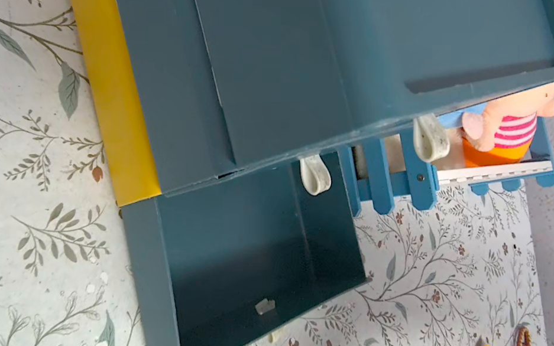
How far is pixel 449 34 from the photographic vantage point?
0.516 feet

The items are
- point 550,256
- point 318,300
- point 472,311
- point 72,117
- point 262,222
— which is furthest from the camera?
point 550,256

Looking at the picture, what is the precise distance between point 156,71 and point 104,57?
74 mm

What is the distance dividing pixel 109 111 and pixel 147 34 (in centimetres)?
7.8

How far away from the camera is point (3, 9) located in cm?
24.9

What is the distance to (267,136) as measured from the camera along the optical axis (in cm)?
14.9

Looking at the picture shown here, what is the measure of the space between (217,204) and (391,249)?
0.245 meters

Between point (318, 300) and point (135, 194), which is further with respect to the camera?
point (318, 300)

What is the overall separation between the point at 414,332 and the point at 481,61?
0.385m

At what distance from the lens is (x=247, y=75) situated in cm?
15.3

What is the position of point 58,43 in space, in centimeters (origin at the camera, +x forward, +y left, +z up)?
(27.1, 16.2, 8.9)

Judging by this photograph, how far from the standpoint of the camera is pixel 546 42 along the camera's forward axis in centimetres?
22.2

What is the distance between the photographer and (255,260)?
350mm

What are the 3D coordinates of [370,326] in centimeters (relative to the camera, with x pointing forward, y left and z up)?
(43.6, -9.3, -15.1)

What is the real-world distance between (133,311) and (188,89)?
17.6 cm

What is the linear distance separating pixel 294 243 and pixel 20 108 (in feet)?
0.832

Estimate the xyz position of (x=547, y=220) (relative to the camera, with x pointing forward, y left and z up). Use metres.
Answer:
(0.789, -0.468, -0.079)

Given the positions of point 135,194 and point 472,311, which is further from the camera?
point 472,311

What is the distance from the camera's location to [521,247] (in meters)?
0.726

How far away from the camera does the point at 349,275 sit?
36.9 cm

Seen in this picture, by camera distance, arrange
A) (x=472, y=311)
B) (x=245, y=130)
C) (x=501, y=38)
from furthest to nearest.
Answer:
(x=472, y=311) > (x=501, y=38) > (x=245, y=130)

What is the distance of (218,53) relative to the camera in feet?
0.534

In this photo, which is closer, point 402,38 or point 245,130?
point 402,38
